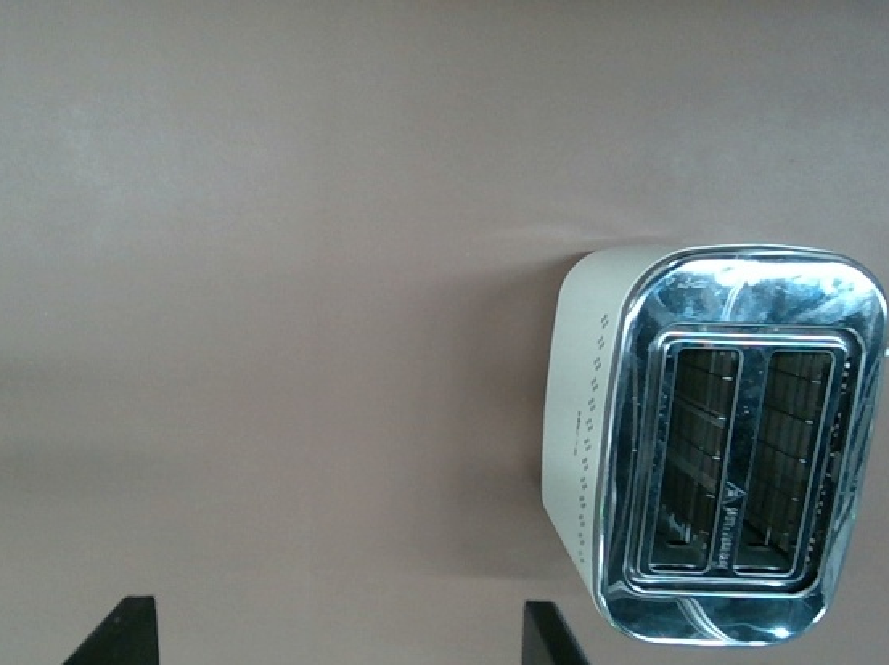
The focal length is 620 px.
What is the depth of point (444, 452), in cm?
55.2
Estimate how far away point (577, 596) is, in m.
0.58
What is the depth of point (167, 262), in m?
0.52
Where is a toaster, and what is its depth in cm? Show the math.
Pixel: (712, 378)
Opposite edges: (691, 643), (727, 246)
Size in the image = sqrt((727 - 691)^2 + (643 - 246)^2) = 399 px
Real size ≈ 24.2 cm
Depth = focal length * real size / size in the image = 620 * 24.2 / 399 = 37.6 cm
